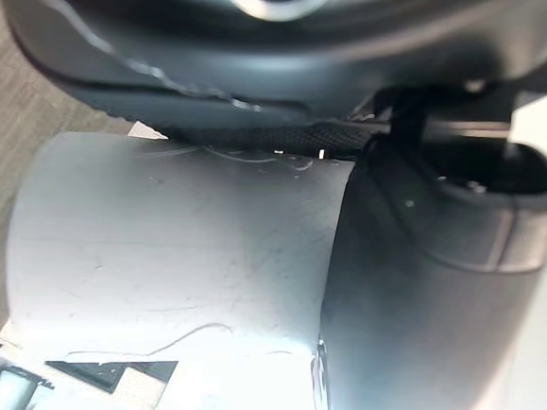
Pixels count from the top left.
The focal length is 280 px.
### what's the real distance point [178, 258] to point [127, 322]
2.3 centimetres

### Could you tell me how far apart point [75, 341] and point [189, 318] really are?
3.1 centimetres

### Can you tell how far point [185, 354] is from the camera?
7.8 centimetres

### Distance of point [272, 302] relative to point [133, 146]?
5.7 centimetres

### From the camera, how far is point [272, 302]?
7.3 centimetres

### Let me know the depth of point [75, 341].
7.4 centimetres

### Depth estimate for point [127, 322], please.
7.3 centimetres

